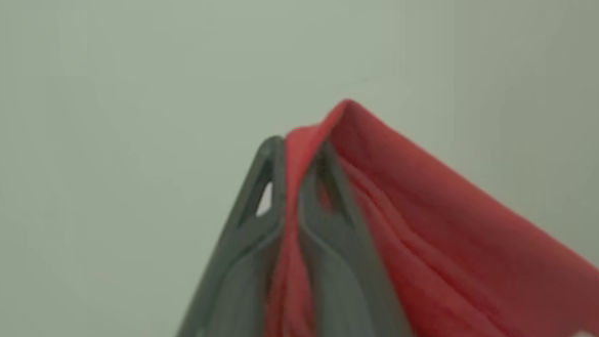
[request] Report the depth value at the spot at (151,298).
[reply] 42.8 centimetres.
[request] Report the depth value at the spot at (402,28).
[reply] 56.3 centimetres.
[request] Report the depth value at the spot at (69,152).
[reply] 40.0 centimetres.
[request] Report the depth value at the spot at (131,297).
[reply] 42.0 centimetres.
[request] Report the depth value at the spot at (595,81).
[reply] 74.6 centimetres.
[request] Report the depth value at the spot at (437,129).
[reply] 60.0 centimetres.
